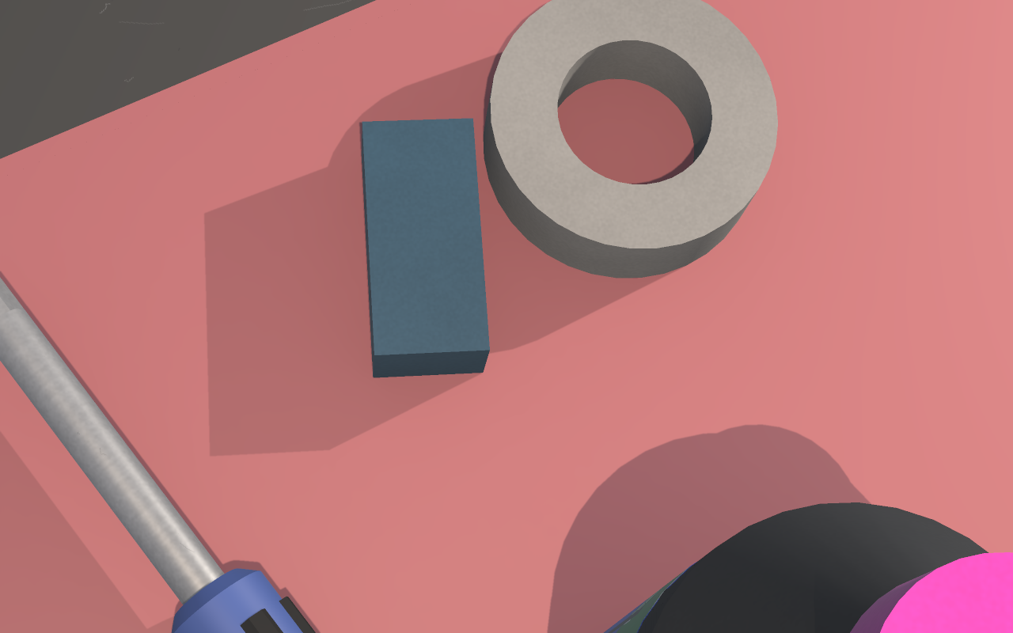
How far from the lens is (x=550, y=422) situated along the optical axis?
1.139 feet

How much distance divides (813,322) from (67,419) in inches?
6.03

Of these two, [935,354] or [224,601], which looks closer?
[224,601]

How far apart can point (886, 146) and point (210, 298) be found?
14.9cm

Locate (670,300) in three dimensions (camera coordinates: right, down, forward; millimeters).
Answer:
(34, -3, 357)

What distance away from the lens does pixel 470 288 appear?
13.22 inches

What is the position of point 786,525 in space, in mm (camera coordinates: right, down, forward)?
(36, 27, 219)

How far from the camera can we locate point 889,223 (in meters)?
0.367

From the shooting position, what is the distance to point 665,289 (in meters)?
0.358

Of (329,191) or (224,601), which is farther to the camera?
(329,191)

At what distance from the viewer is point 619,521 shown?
0.343 meters

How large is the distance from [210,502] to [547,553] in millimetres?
67

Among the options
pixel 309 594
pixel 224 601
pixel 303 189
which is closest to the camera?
pixel 224 601

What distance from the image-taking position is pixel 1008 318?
1.190 ft

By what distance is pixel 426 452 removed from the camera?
343mm

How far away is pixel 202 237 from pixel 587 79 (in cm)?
8.9

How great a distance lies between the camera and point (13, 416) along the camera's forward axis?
0.338 metres
